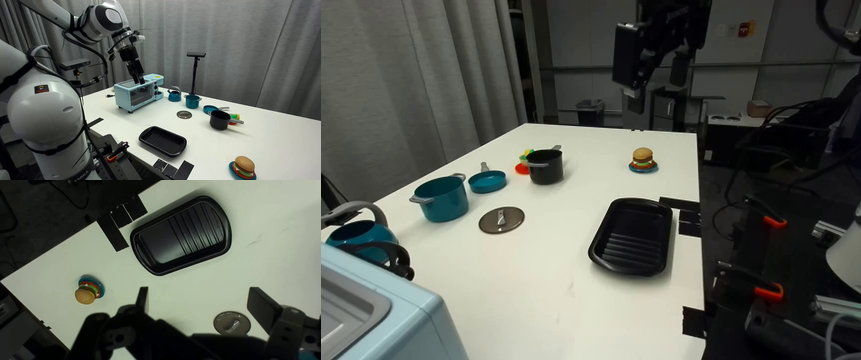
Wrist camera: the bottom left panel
Depth comparison of the spot at 28,351 and the toy burger at pixel 85,296: the farther is the spot at 28,351.
Depth comparison of the ribbed pan at pixel 180,236 and the spot at 233,197: the farther is the ribbed pan at pixel 180,236.
Depth comparison of the spot at 121,341 and the spot at 110,230: the farther is the spot at 110,230.
Depth comparison of the spot at 91,298 and the spot at 224,250: the farther is the spot at 91,298.
The spot at 4,268 is at a depth of 1875 mm.
